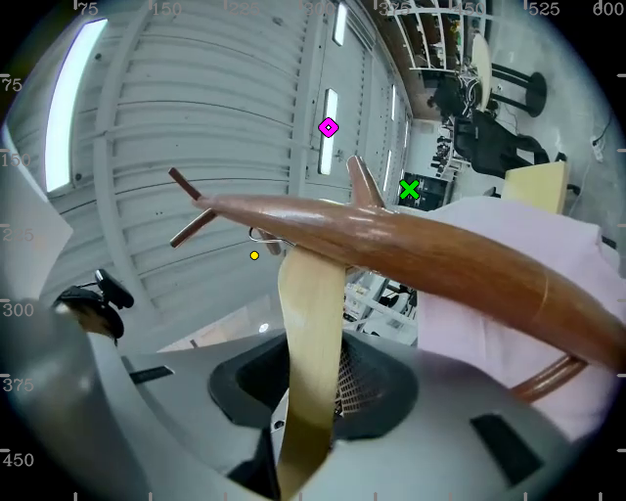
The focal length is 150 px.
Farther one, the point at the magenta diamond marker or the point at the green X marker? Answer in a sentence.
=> The point at the green X marker is the farther one.
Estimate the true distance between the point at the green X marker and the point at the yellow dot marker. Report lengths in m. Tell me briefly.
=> roughly 6.08 m
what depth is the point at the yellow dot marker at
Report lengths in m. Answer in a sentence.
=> The point at the yellow dot marker sits about 1.87 m away.
